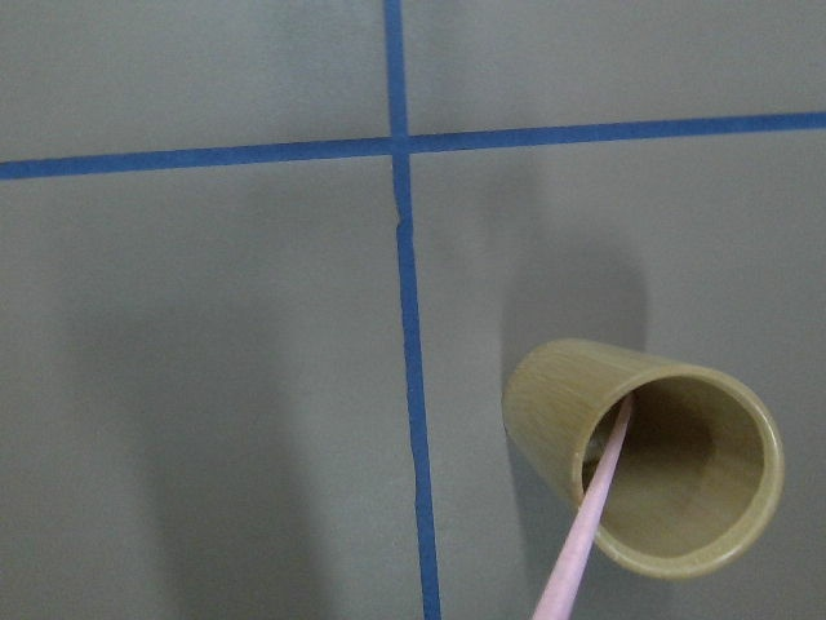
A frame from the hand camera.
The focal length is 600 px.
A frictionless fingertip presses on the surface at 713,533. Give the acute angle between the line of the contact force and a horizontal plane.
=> about 2 deg
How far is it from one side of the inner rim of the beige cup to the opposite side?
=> about 7 cm
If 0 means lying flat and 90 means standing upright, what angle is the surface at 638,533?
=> about 88 deg
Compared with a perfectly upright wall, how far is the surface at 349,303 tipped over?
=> about 90 deg
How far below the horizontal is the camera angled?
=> about 86 deg
